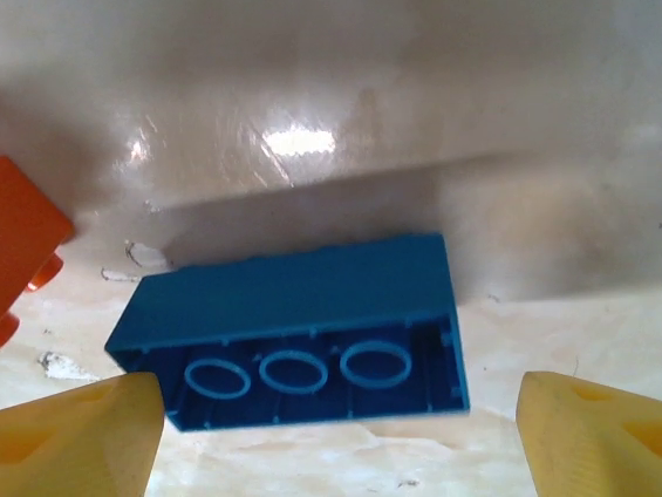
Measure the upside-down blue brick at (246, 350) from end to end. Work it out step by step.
True size ≈ 6.4 cm
Edge pixels: (121, 368), (458, 320)
Size in the image = √((458 - 121)² + (368 - 320)²) = 340 px
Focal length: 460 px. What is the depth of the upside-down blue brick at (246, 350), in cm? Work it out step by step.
Depth = focal length × true size / size in the image = 460 × 6.4 / 340 = 8.7 cm
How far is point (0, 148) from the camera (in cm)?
8.5
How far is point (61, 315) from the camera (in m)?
0.12
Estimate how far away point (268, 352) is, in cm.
8.5
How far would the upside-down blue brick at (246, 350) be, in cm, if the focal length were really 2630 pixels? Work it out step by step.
Depth = focal length × true size / size in the image = 2630 × 6.4 / 340 = 49.5 cm
